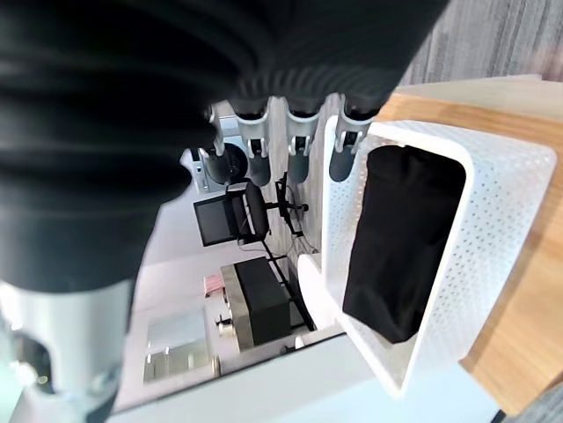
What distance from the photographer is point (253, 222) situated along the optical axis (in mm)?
2331

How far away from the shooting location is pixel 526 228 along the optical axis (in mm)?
307

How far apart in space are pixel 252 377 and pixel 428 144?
0.454m

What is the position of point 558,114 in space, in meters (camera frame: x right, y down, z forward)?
(0.344, -0.131, 0.324)

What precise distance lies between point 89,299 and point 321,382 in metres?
0.503

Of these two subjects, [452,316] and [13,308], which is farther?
[452,316]

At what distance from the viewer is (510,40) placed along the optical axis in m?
0.704

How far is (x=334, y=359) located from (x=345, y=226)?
24.4 centimetres

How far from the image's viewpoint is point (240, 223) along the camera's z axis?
247.0 cm

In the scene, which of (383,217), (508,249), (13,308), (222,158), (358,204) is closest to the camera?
(13,308)

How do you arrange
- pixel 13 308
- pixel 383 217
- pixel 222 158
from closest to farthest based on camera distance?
1. pixel 13 308
2. pixel 222 158
3. pixel 383 217

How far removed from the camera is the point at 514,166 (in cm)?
25.8

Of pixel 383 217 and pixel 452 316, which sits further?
pixel 383 217

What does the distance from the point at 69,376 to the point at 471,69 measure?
1105mm

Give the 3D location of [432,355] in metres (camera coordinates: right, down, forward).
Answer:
(0.217, 0.172, 0.368)

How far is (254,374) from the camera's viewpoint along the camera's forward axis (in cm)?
49.9

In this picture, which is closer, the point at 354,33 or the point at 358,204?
the point at 354,33

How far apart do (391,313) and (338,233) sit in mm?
184

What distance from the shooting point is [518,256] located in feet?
1.071

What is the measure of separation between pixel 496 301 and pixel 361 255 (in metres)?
0.173

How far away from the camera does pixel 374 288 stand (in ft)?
1.308

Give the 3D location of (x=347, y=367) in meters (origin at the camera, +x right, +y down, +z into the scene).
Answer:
(0.142, 0.253, 0.496)

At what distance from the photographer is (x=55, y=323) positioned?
0.197 feet
